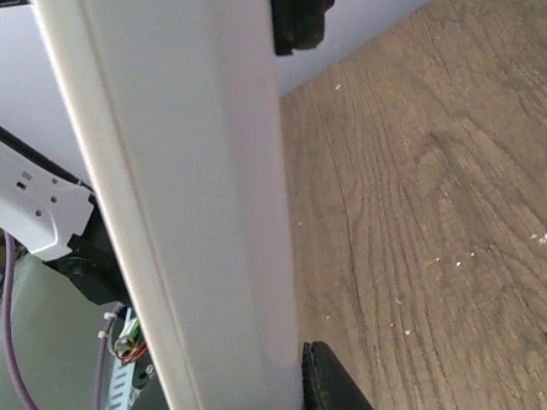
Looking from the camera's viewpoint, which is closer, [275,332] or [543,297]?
[275,332]

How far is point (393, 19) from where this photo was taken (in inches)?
24.92

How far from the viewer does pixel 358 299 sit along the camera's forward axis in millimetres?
390

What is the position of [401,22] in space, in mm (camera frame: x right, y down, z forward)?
(152, -215, 567)

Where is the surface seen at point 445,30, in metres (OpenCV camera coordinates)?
(0.182, -0.185, 0.508)

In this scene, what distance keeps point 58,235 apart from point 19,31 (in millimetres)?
354

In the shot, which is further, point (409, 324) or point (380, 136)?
point (380, 136)

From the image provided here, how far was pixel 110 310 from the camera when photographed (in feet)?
2.02

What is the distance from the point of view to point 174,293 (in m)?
0.06

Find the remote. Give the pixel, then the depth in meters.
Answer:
(169, 147), 0.046 meters

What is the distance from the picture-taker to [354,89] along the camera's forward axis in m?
0.55

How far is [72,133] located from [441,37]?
0.54 metres

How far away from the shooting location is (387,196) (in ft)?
1.41

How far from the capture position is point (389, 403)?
1.072 feet

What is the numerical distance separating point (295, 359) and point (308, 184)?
0.44m

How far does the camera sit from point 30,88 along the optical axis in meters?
0.68

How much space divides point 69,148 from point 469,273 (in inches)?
24.97

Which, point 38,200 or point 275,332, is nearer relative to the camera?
point 275,332
